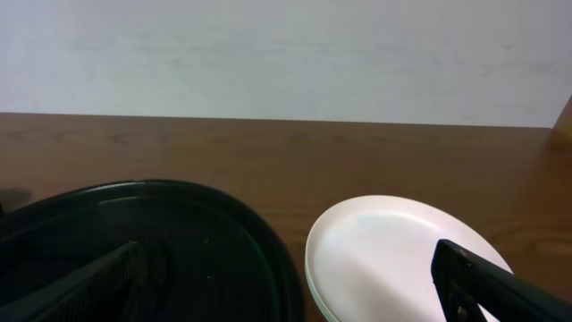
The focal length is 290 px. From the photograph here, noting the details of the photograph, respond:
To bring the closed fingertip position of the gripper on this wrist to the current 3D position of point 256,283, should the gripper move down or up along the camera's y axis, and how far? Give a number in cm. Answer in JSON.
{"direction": "down", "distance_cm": 8.3}

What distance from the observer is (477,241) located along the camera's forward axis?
0.28 m

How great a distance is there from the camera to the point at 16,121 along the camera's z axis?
0.59 metres

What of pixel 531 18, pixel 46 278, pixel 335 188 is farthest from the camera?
pixel 531 18

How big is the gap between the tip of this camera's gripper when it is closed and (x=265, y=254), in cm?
21.7

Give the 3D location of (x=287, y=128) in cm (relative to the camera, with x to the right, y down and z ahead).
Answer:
(0.8, -6.4, 59.2)

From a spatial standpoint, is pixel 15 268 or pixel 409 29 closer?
pixel 15 268

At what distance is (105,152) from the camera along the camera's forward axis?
489 millimetres

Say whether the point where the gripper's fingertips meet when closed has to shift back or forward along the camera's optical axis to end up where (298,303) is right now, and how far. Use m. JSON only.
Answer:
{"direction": "forward", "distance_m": 0.157}

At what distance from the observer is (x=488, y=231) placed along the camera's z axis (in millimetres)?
349

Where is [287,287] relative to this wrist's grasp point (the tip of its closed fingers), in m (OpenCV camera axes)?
(0.004, 0.082, 0.169)

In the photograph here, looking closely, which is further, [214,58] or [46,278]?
[214,58]

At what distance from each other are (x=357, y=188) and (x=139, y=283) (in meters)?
0.36

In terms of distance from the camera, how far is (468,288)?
0.08 metres

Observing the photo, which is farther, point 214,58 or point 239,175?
point 214,58

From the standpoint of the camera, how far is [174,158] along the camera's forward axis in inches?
18.82

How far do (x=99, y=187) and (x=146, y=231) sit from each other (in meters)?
0.10

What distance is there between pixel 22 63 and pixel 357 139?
0.68 metres

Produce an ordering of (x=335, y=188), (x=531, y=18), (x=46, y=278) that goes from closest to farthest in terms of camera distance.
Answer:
1. (x=46, y=278)
2. (x=335, y=188)
3. (x=531, y=18)

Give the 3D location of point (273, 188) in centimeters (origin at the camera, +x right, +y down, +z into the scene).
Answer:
(-1.3, 4.0, 41.4)

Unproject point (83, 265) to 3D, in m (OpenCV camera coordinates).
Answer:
(-0.201, 0.106, 0.288)

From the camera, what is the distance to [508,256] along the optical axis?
12.46 inches

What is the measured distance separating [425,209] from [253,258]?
7.99 inches

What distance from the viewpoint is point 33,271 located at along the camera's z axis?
11.07 inches

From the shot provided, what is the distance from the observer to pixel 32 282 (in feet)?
0.89

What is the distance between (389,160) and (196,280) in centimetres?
35.8

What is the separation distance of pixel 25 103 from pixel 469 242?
839 millimetres
